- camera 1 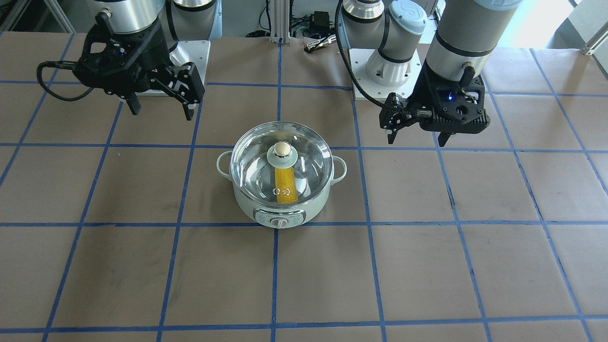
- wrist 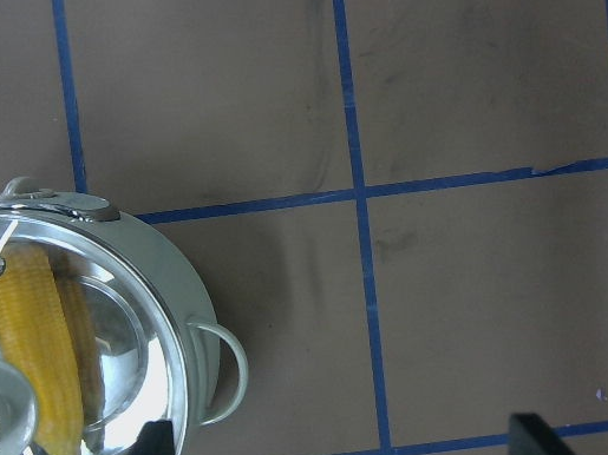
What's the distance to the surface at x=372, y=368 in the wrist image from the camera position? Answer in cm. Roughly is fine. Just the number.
49

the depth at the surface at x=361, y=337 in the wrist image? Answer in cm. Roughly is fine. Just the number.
49

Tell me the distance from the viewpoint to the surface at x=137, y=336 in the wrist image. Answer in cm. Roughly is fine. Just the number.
44

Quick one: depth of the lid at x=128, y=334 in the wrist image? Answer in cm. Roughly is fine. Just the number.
44

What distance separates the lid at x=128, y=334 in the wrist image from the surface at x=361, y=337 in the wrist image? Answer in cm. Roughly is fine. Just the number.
20

